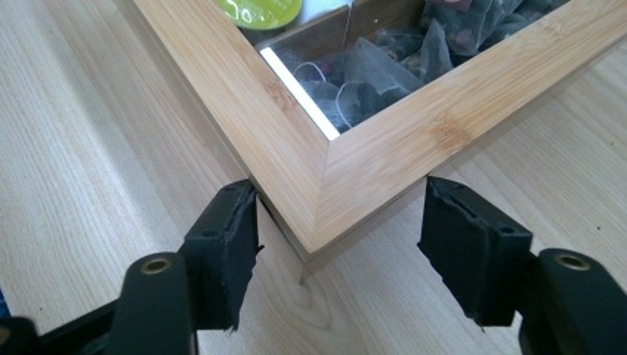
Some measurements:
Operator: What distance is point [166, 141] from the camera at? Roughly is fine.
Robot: That's 19 centimeters.
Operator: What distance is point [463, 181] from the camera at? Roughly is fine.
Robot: That's 19 centimeters.
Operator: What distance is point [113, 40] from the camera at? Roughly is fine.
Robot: That's 22 centimeters.
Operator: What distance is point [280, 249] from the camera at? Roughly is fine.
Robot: That's 17 centimeters.
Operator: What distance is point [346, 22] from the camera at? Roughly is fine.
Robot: That's 14 centimeters.
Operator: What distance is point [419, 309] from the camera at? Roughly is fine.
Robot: That's 16 centimeters.
